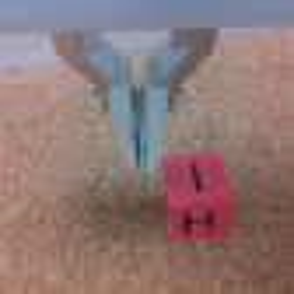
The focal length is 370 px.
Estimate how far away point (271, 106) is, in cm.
28.2
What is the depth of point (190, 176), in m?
0.20
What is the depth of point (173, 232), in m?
0.21
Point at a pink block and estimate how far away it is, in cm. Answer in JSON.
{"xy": [201, 194], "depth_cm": 19.2}
